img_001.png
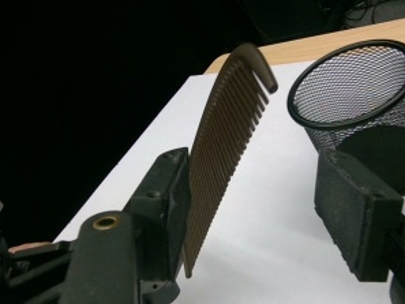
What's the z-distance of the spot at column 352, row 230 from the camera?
Approximately 7.2 cm.

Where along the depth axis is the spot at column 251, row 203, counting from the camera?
About 31.3 cm.

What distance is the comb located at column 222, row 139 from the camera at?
Somewhere near 12.5 cm.

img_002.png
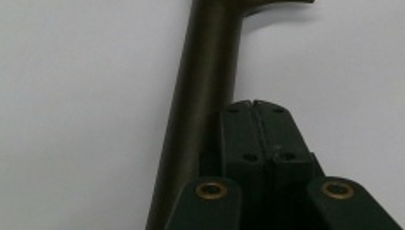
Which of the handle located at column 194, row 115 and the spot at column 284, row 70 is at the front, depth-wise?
Pretty sure it's the handle located at column 194, row 115.

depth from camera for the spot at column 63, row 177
Around 12.0 cm.

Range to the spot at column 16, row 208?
Around 11.5 cm.

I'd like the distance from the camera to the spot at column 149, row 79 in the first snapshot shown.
It's about 140.7 cm away.

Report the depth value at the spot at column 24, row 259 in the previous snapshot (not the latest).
Roughly 21.8 cm.

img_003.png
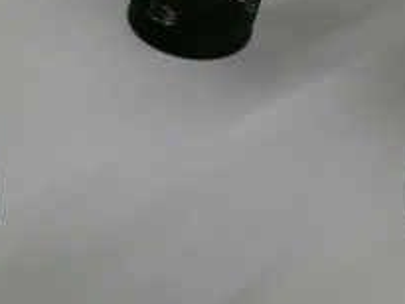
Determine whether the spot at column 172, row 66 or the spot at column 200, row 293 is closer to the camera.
the spot at column 200, row 293

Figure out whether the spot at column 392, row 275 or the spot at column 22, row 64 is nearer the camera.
The spot at column 392, row 275 sits closer.

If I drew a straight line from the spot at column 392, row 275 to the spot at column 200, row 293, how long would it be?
8.5 cm or so.

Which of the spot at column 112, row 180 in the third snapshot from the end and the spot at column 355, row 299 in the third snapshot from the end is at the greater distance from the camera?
I'd go with the spot at column 112, row 180 in the third snapshot from the end.

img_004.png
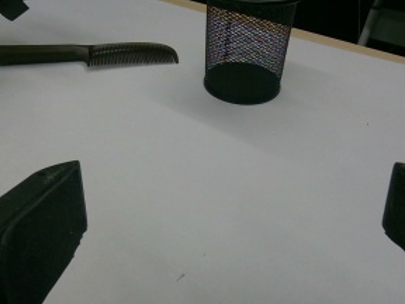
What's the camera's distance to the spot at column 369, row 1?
155.7 cm or so.

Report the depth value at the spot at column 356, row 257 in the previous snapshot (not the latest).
About 19.5 cm.

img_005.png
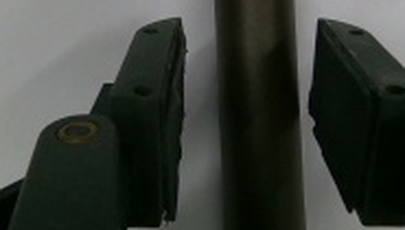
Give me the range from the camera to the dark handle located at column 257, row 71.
Maybe 9.3 cm.

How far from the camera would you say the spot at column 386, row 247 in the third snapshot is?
About 20.1 cm.

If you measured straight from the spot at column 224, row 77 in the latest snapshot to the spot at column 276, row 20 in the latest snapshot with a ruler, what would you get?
It comes to 1.6 cm.

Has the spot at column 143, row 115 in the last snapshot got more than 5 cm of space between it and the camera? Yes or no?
yes

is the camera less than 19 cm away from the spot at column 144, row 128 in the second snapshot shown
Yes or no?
yes

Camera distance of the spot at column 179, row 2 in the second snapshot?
Looks like 15.1 cm.

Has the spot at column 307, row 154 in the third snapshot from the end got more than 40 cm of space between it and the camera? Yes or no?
no

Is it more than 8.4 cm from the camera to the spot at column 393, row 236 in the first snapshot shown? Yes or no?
no

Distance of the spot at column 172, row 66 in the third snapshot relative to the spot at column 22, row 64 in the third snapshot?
roughly 8.5 cm

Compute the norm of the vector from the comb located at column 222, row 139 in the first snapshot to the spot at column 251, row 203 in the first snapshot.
Roughly 20.2 cm.

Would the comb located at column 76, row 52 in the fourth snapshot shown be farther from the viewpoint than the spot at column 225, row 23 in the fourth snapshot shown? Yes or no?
yes

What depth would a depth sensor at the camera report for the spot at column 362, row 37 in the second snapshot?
14.3 cm.

